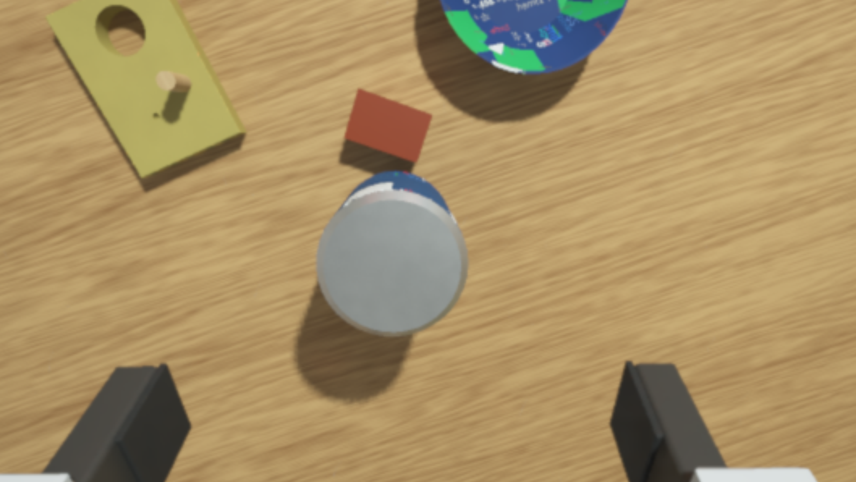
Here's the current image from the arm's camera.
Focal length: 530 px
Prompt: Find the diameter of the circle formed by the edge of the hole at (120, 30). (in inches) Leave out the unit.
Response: 1.1

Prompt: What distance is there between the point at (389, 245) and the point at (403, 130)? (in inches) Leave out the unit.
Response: 4.1

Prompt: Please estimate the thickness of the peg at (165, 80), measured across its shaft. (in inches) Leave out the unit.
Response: 0.4

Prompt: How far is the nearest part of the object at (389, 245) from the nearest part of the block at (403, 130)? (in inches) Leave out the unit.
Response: 0.3

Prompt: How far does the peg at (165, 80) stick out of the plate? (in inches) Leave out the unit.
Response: 0.9

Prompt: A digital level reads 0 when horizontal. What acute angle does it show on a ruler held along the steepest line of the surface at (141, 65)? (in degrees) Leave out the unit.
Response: 0

